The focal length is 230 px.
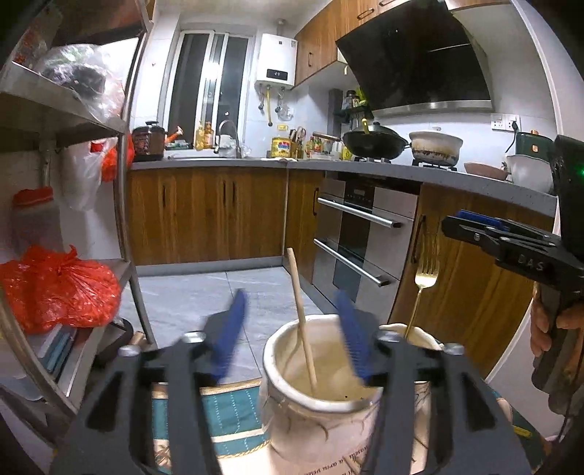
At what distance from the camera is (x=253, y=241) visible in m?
1.588

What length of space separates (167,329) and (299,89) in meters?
2.143

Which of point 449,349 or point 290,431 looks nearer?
point 449,349

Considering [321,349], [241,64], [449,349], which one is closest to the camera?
[449,349]

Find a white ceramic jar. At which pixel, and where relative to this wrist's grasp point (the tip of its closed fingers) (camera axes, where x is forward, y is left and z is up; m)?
(317, 413), offset (-0.046, -0.014, -0.049)

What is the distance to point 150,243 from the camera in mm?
1308

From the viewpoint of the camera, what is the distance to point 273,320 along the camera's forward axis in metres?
1.124

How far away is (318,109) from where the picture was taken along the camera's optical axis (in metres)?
1.749

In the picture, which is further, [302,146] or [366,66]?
[302,146]

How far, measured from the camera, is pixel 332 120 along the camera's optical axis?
1761 mm

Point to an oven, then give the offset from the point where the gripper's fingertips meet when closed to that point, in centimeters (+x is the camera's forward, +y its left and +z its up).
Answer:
(361,238), offset (73.5, -28.7, 4.2)

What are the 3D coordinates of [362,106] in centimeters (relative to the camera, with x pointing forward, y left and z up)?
(135.4, -52.5, 95.6)

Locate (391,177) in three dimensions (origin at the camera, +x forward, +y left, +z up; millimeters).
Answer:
(697, -350, 214)

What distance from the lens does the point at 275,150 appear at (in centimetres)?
174.0

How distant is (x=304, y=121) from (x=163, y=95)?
4.282ft

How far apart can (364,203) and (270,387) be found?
817 mm

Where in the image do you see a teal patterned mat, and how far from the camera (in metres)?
(226, 417), 0.170 metres

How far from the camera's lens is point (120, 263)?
561 millimetres

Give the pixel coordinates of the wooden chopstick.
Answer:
(300, 322)

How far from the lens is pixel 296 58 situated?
5.207 feet

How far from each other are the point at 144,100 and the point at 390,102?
1.851 metres

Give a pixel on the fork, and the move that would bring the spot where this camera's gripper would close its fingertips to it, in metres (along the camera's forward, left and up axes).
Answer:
[425, 277], offset (0.077, -0.147, -0.006)
